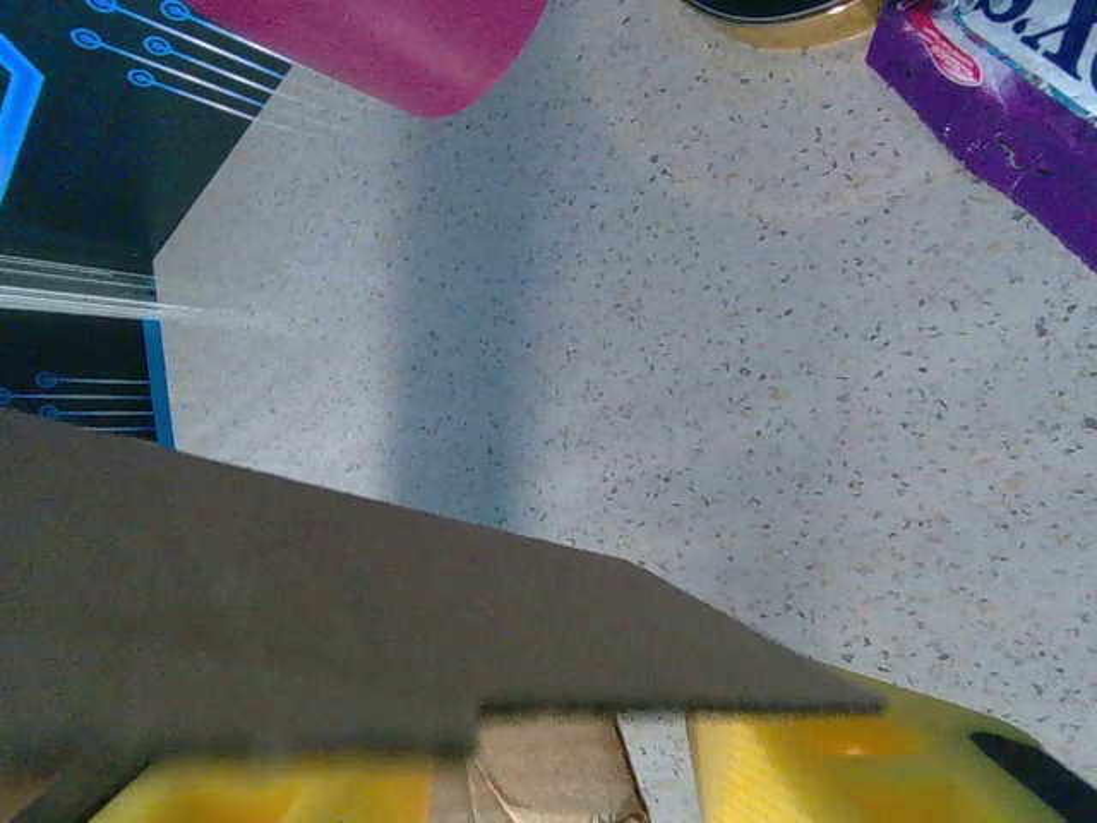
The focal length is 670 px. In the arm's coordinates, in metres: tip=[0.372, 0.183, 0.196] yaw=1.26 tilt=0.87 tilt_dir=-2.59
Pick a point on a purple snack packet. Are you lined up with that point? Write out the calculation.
Purple snack packet: pixel (1012, 103)
Where the gripper would land if lowered vertically: (918, 537)
Gap right in the image: about 0.037 m
Gap up in the image: about 0.131 m
Image right, in the arm's axes = (cos(yaw), sin(yaw)) = (cos(1.26), sin(1.26)) = (0.306, 0.952)
Image up, in the arm's axes = (-sin(yaw), cos(yaw)) = (-0.952, 0.306)
Move = gap right * image right + gap up * image up = 0.037 * (0.306, 0.952) + 0.131 * (-0.952, 0.306) = (-0.113, 0.075) m
New position = tip + move = (0.372, 0.183) + (-0.113, 0.075) = (0.259, 0.258) m
Distance to move = sqrt((-0.113)^2 + 0.075^2) = 0.136 m
Lined up (within 0.02 m)? 0.136 >= 0.02, so no
